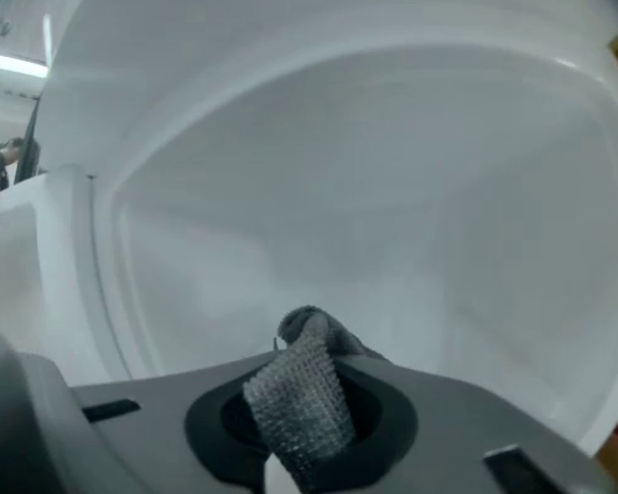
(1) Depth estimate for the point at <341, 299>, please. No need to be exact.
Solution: 21cm.
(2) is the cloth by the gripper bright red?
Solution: no, it's grey
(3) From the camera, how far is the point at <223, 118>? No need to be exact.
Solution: 26cm.
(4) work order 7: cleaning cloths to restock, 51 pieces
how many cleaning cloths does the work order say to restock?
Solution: 51 pieces
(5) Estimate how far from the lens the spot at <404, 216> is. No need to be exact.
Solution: 19cm.
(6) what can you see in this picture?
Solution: there's a textured cloth at the gripper, a big glossy white basin, part of another white basin and a bright ceiling light.
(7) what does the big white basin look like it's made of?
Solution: smooth, glossy plastic or ceramic
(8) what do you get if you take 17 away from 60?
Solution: taking 17 away from 60 leaves 43.
